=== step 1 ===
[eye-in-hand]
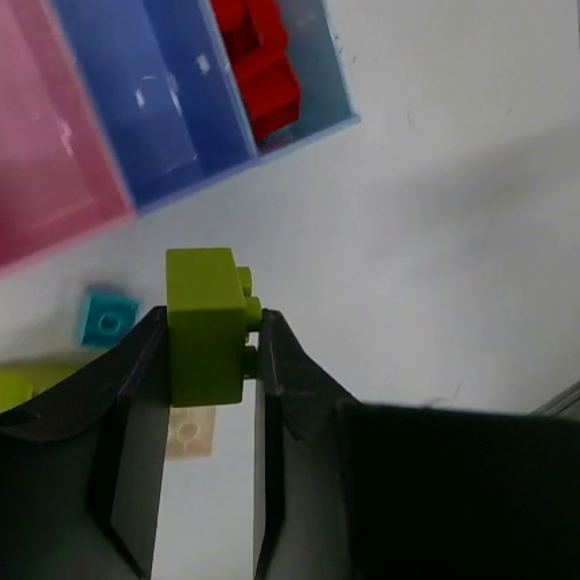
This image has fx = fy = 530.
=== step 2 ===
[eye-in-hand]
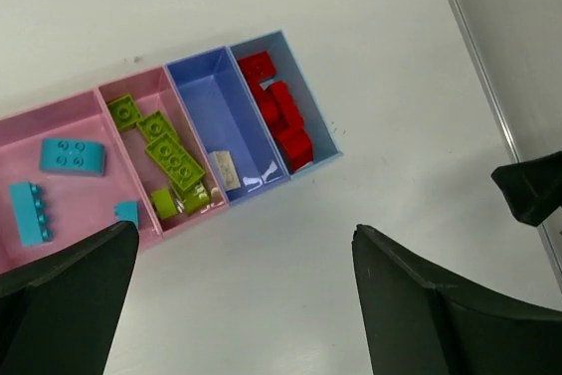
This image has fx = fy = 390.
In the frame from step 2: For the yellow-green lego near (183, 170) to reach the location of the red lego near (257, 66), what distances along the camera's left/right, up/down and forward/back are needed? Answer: right by 3.2 in, then up by 5.3 in, then forward by 2.3 in
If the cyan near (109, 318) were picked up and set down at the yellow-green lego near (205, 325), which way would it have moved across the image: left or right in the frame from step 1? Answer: right
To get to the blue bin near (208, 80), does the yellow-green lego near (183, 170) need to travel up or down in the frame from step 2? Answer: up
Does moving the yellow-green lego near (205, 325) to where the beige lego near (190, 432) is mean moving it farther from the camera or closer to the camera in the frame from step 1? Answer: farther
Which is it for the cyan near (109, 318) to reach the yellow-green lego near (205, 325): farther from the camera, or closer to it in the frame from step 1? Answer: closer
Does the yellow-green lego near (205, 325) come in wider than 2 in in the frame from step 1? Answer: no
